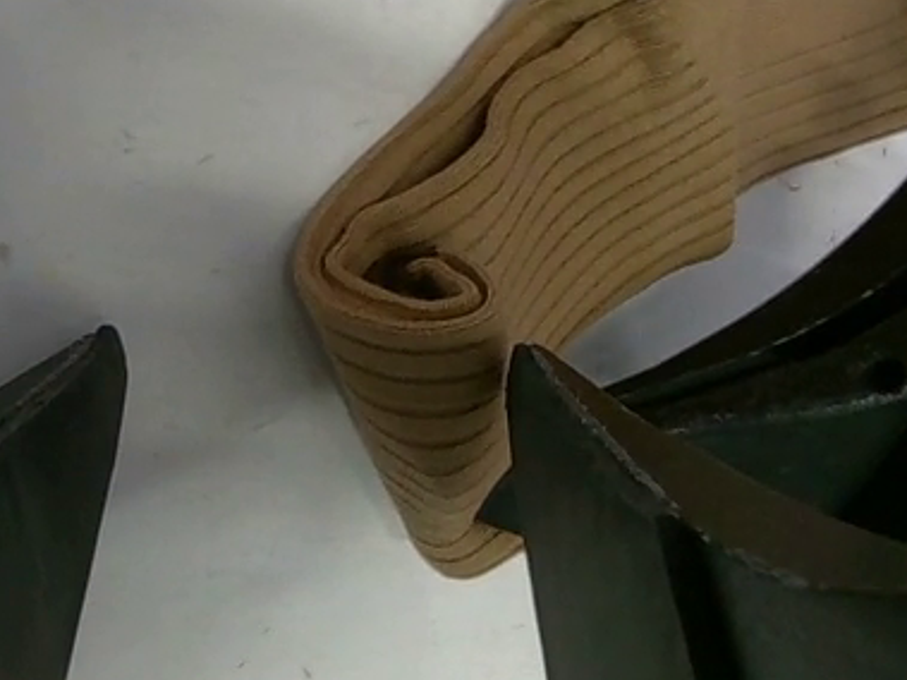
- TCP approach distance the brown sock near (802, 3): 4.3 inches
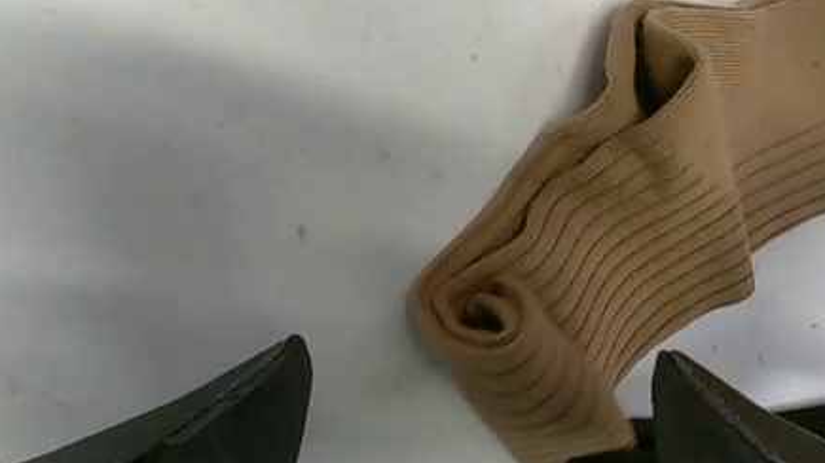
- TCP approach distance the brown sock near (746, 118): 3.8 inches
